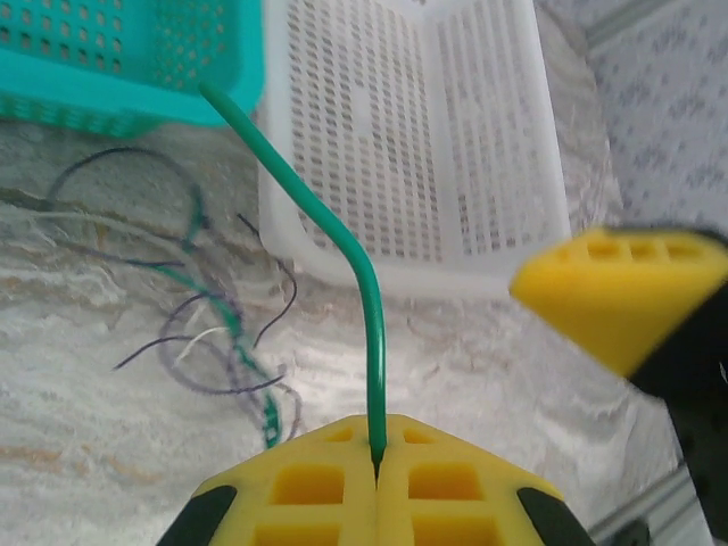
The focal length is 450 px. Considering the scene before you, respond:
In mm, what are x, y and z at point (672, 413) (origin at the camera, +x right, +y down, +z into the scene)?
(113, 52, 164)

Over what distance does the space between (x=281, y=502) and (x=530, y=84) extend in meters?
0.409

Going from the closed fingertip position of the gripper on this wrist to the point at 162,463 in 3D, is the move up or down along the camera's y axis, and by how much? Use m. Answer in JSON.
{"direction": "down", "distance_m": 0.072}

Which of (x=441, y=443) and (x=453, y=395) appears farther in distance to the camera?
(x=453, y=395)

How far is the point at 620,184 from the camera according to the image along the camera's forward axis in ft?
2.525

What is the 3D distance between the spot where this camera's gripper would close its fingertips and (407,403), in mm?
281

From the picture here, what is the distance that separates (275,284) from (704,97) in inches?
28.81

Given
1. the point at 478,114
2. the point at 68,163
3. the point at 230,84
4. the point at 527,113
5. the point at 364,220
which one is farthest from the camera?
the point at 478,114

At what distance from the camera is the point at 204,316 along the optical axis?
0.279 metres

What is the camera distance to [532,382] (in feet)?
1.536

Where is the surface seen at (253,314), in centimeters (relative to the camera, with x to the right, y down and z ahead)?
(-7.8, 2.7, 29.9)

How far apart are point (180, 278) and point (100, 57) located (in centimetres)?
14.3

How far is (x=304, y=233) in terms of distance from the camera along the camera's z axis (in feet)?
0.697

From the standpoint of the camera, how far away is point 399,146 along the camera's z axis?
407mm

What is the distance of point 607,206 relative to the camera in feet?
2.184

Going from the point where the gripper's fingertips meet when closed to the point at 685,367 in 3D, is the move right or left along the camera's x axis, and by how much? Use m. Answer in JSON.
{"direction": "right", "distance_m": 0.111}

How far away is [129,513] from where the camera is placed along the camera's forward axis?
0.235 meters

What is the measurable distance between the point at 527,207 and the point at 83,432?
350 millimetres

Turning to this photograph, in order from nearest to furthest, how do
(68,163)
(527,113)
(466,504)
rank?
(466,504)
(68,163)
(527,113)

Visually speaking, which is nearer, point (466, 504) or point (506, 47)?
point (466, 504)

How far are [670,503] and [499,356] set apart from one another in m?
0.388

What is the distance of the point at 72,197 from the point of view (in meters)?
0.248

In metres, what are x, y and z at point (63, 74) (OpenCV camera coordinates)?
(-0.113, -0.073, 0.162)

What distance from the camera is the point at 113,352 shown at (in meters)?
0.246

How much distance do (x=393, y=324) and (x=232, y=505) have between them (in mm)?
313

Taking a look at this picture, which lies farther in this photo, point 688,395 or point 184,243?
point 184,243

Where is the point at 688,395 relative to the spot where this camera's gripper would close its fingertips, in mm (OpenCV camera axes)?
(114, 9, 66)
